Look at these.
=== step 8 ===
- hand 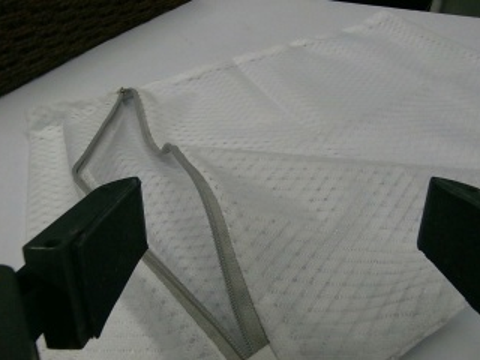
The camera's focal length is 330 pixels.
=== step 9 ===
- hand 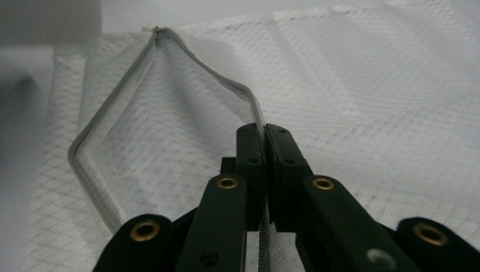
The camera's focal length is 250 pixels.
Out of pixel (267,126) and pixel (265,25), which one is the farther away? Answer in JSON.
{"estimate": "pixel (265,25)"}

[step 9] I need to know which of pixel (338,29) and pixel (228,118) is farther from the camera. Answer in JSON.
{"estimate": "pixel (338,29)"}

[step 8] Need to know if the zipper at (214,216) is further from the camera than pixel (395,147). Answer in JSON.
{"estimate": false}

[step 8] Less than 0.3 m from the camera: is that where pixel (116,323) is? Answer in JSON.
{"estimate": true}

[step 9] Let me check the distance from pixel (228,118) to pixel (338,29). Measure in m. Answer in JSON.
{"estimate_m": 0.146}

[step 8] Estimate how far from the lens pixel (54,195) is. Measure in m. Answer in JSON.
{"estimate_m": 0.211}

